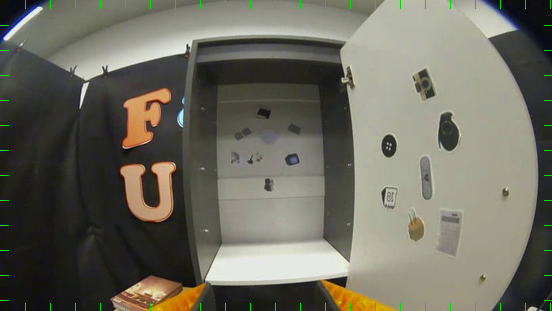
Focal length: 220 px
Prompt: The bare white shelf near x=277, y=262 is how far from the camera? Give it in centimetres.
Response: 49.2 centimetres.

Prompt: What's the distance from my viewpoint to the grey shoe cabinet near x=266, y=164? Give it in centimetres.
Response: 71.6 centimetres.

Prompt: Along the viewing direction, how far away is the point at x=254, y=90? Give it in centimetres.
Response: 75.9 centimetres.

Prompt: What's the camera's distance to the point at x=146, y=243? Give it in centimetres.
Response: 83.2 centimetres.

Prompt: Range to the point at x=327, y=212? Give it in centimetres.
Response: 66.3 centimetres.

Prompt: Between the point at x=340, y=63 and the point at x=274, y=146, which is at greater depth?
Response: The point at x=274, y=146.

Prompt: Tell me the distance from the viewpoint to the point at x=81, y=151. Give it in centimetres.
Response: 81.3 centimetres.

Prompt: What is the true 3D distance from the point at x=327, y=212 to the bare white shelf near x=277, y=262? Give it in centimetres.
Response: 25.5 centimetres.

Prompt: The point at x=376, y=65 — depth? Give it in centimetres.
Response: 33.4 centimetres.

